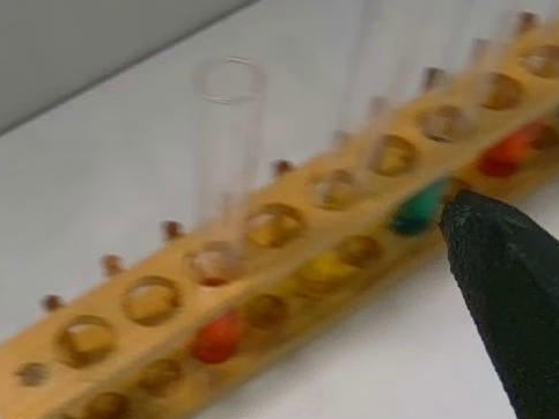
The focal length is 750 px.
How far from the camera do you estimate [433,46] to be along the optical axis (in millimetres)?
507

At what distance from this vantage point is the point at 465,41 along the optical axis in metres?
0.510

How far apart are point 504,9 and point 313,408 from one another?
0.988ft

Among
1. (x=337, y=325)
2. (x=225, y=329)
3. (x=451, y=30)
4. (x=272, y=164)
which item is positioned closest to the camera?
(x=225, y=329)

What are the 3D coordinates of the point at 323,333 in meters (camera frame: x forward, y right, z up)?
(0.379, 0.019, -0.061)

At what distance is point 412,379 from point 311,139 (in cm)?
15.6

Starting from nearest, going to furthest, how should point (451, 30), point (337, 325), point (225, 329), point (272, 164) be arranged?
point (225, 329) < point (337, 325) < point (272, 164) < point (451, 30)

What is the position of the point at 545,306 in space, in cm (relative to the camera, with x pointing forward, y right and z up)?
(10.6, 3.3, -1.3)

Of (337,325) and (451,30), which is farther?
(451,30)

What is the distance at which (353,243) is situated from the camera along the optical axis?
393 millimetres

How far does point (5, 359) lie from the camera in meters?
0.266

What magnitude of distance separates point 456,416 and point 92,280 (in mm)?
187

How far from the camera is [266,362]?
359 millimetres

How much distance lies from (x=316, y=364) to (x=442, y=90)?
0.448 feet

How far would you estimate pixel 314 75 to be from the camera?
1.608 ft

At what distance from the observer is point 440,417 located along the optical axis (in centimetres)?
35.6

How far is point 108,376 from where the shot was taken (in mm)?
266

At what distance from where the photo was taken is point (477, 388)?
14.37 inches

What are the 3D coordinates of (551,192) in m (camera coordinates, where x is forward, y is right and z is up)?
(0.437, 0.137, 0.008)

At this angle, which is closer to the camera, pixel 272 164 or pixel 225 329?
pixel 225 329

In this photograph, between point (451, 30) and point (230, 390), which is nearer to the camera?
point (230, 390)

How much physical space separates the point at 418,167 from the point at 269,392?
12.3 cm

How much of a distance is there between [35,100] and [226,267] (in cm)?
23.0
